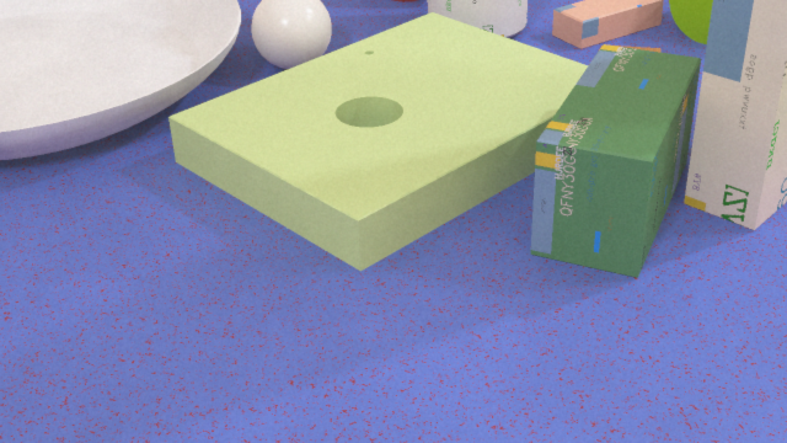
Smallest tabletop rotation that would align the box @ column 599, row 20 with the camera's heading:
59°
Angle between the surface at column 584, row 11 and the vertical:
90°
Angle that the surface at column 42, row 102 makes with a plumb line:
90°
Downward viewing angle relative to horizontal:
33°
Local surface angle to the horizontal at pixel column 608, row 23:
90°
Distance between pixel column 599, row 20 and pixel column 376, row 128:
17.2 cm
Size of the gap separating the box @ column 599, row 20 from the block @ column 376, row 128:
5.3 cm
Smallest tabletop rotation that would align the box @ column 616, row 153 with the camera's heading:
25°
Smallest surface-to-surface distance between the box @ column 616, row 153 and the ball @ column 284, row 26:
14.6 cm
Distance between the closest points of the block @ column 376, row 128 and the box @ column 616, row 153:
0.5 cm
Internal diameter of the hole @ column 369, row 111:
2.9 cm
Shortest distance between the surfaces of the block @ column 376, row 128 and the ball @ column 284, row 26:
2.0 cm
